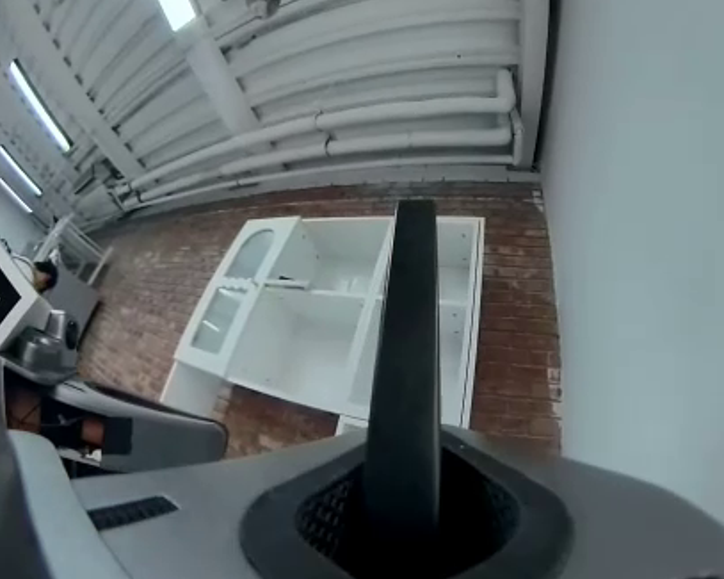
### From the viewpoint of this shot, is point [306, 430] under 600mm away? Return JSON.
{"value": false}

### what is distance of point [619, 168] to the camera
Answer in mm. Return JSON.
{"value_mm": 417}

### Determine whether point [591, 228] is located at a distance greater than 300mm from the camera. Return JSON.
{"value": true}

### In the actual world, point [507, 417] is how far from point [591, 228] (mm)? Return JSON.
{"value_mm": 657}

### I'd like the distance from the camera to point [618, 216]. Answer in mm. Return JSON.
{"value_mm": 440}

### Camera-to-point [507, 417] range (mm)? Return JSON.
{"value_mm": 745}

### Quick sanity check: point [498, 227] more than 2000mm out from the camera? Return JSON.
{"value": false}

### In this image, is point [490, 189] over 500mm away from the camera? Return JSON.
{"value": true}

